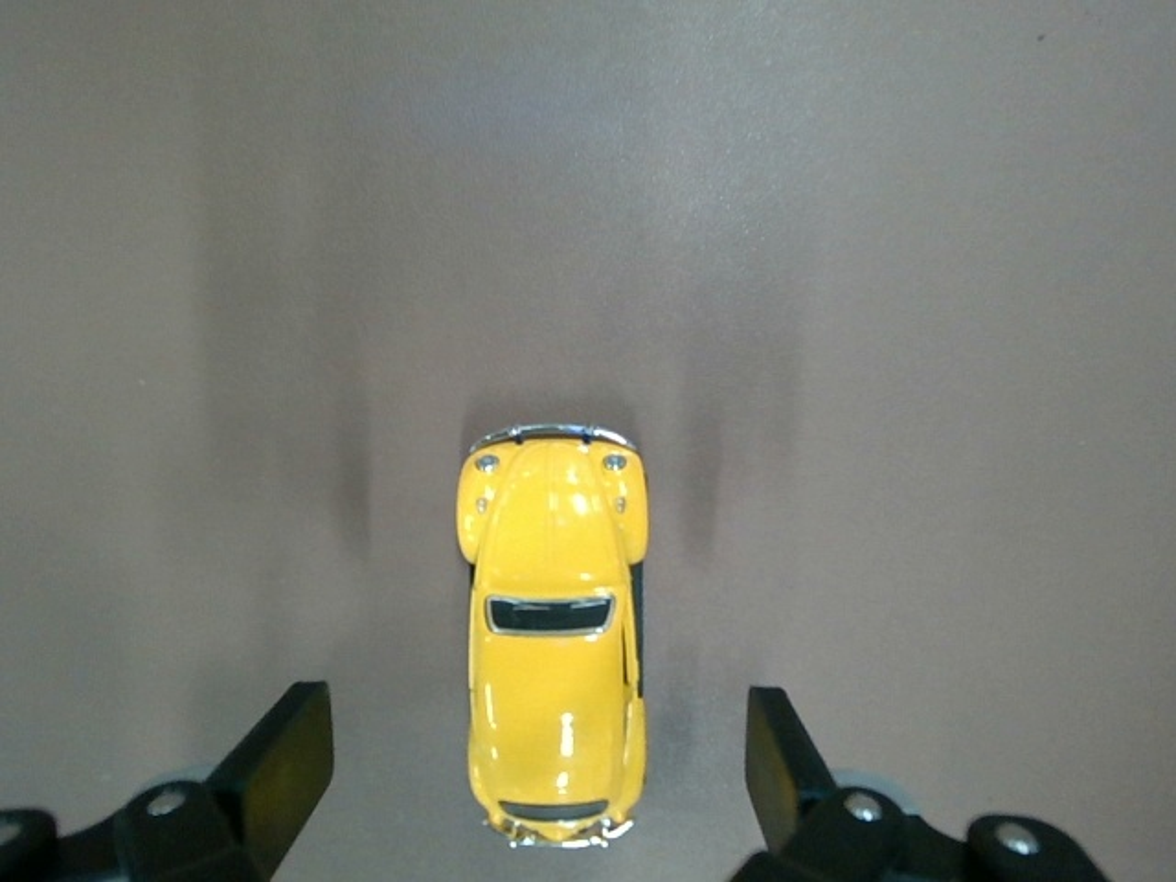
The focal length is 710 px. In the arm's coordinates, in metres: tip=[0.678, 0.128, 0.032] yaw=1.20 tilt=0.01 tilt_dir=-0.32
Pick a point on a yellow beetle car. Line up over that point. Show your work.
Yellow beetle car: pixel (552, 634)
Spot straight below the gripper: (545, 702)
Offset right in the picture ≈ 0.002 m
Offset up in the picture ≈ 0.017 m
Picture right, in the arm's axes = (cos(yaw), sin(yaw)) = (cos(1.20), sin(1.20)) = (0.362, 0.932)
Picture up, in the arm's axes = (-sin(yaw), cos(yaw)) = (-0.932, 0.362)
Move = offset right · picture right + offset up · picture up = 0.002 · (0.362, 0.932) + 0.017 · (-0.932, 0.362) = (-0.015, 0.008) m
Goal = tip + move = (0.678, 0.128) + (-0.015, 0.008) = (0.663, 0.136) m
Length of the move = √((-0.015)² + 0.008²) = 0.017 m
Lined up before the move (within 0.02 m)? 0.017 < 0.02, so yes
